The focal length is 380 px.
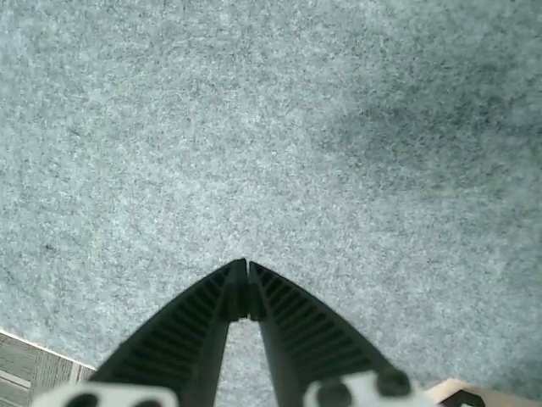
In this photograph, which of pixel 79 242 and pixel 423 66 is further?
pixel 79 242

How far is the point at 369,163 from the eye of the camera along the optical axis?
216 millimetres

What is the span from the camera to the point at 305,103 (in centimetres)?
21.4

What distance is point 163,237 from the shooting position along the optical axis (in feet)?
0.802

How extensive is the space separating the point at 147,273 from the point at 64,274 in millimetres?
60

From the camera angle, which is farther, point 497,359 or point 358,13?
point 497,359

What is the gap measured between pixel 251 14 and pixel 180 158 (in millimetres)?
90

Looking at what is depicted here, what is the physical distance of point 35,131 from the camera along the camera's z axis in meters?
0.241

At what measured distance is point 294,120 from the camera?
21.7 centimetres

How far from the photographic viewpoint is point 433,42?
0.199 metres

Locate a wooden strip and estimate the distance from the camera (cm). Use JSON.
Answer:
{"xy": [25, 373], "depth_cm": 111.2}

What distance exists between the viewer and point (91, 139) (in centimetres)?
23.7

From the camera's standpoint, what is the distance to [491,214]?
0.213 m

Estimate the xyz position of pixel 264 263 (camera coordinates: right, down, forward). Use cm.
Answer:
(-0.3, 3.7, 23.8)

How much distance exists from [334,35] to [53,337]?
0.272 metres

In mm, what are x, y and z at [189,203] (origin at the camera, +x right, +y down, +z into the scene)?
(-50, 0, 237)

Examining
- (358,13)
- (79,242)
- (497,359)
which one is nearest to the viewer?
(358,13)

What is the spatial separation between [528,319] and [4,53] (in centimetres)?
35.0
